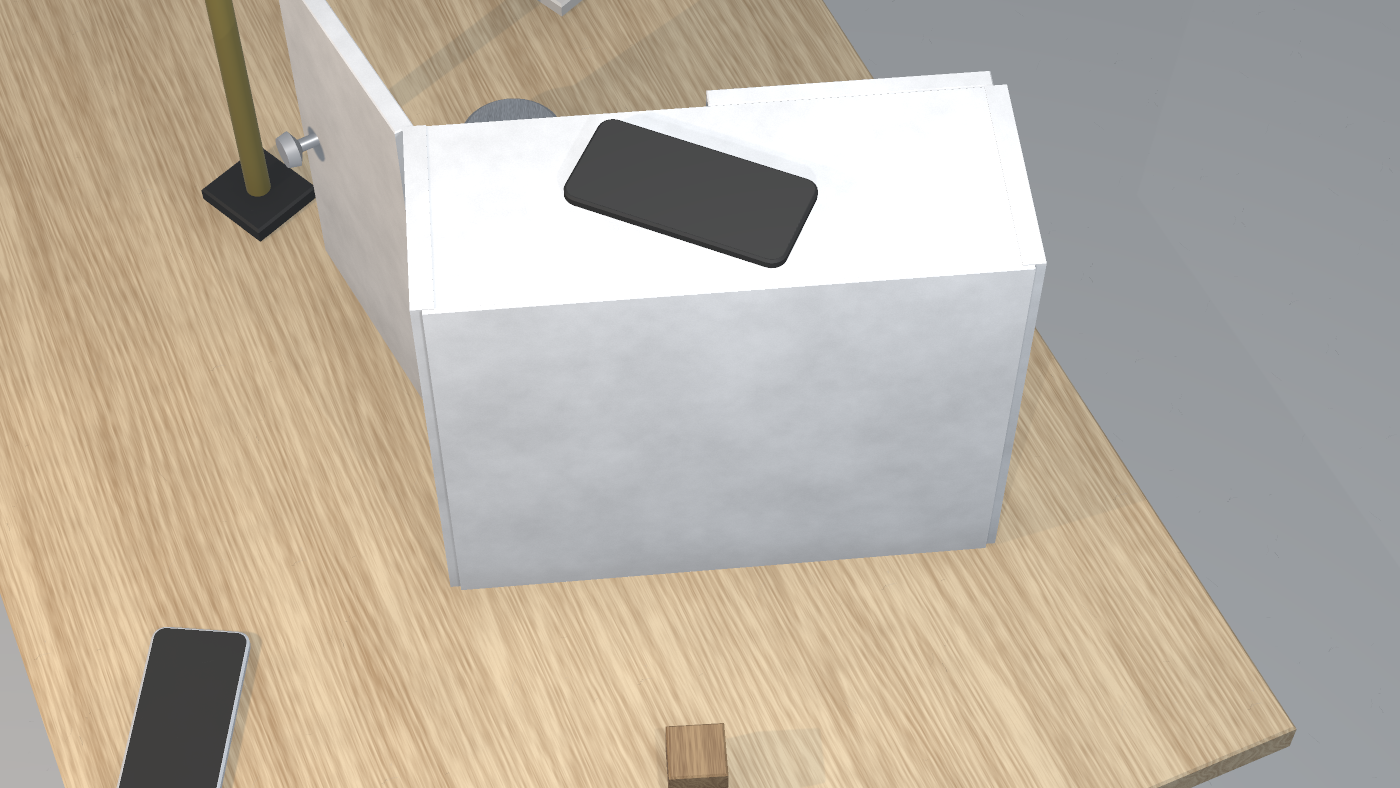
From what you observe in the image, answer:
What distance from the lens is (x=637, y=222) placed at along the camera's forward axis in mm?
1626

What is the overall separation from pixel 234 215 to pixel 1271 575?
46.00 inches

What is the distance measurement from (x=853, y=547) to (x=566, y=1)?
0.596m

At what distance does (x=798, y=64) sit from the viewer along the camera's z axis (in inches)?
85.14

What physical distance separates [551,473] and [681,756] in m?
0.213

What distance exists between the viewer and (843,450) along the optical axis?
5.774 ft

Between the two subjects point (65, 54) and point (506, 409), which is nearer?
point (506, 409)

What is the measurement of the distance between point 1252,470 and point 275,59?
114.5 cm

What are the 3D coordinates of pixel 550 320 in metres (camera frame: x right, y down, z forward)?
(-0.094, -0.046, 1.607)

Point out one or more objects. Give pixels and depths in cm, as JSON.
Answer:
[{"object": "block", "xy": [696, 756], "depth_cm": 173.9}]

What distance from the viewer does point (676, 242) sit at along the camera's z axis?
1623 millimetres

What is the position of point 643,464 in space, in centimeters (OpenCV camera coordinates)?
(-3.9, 4.8, 175.0)

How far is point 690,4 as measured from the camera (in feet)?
7.227

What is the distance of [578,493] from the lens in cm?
177.2

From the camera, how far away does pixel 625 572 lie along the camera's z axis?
186.4cm

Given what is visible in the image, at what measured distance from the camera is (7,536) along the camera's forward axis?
6.193 ft

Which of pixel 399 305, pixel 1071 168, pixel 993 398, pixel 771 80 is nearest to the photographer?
pixel 993 398

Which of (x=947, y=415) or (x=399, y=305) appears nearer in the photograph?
(x=947, y=415)
